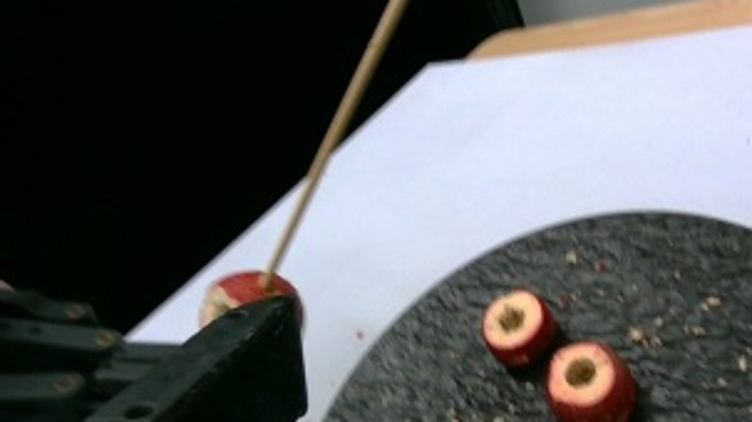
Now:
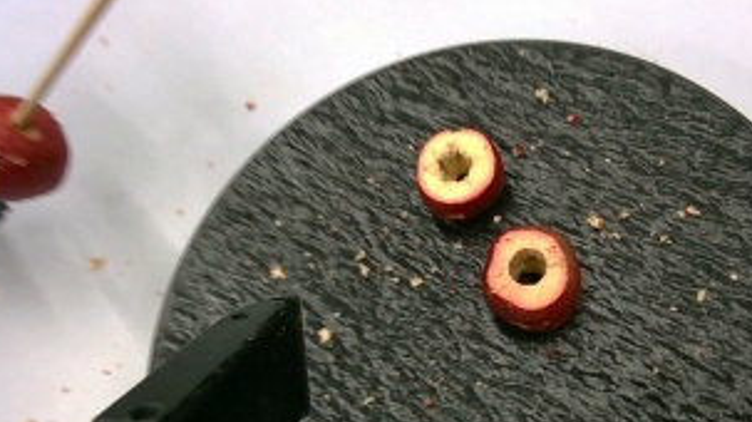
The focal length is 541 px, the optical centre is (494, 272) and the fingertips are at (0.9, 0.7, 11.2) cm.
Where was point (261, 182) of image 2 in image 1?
[370, 376]
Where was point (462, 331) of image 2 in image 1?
out of view
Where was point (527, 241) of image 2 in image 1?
[575, 352]
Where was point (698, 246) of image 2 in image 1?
[727, 327]
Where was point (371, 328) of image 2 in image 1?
out of view
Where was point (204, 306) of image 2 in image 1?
out of view
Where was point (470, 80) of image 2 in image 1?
[516, 264]
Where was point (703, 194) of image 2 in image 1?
[718, 287]
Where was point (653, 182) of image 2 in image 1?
[676, 292]
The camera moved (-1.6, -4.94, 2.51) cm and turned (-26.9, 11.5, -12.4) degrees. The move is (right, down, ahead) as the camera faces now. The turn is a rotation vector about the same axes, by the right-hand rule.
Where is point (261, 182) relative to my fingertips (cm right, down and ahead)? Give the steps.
Same point in image 1: (370, 376)
Lens distortion: small
Without the rotation = (370, 376) rotated by (26.9, -11.5, 12.4) degrees = (248, 70)
Parallax in y = 70 - 182 = -112 px
Pixels from centre = 70 - 272 = -202 px
Depth = (focal length × move down - pixels from centre × move ahead) / parallax = (541 × (-4.94) - (-202) × 2.51) / (-112) = (-2672.54 - (-507.02)) / (-112) = -2165.52 / (-112) = 19.3 cm
Right of the camera = (x - centre x) × depth / focal length = (261 - 494) × 19.3 / 541 = -8.3 cm
Down from the camera = (y - centre y) × depth / focal length = (182 - 272) × 19.3 / 541 = -3.2 cm
Offset = (right, down, depth) - fingertips = (-8.3, -3.2, 19.3) - (0.9, 0.7, 11.2) = (-9.2, -3.9, 8.1) cm
If I closed now, would that point be between the fingertips? no
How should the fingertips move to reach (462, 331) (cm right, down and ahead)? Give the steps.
Same point in image 1: out of view, so can't triangulate
Depth ≈ 17.2 cm
Right of the camera = (x - centre x) × depth / focal length = (462 - 494) × 17.2 / 541 = -1.0 cm
Down from the camera = (y - centre y) × depth / focal length = (331 - 272) × 17.2 / 541 = 1.9 cm
Offset = (right, down, depth) - fingertips = (-1.0, 1.9, 17.2) - (0.9, 0.7, 11.2) = (-1.9, 1.2, 6.0) cm
If I closed now, would that point be between the fingertips? no
